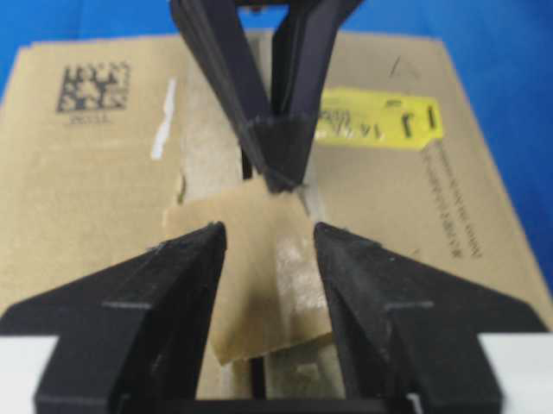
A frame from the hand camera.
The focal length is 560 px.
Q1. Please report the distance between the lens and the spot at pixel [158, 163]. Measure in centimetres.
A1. 21.7

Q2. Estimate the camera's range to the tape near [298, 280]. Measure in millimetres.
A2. 184

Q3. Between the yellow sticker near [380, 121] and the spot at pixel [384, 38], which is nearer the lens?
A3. yellow sticker near [380, 121]

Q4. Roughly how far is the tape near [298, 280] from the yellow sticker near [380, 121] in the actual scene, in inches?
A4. 3.5

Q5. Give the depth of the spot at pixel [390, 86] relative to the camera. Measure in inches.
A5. 10.0

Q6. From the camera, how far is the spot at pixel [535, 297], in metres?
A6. 0.191

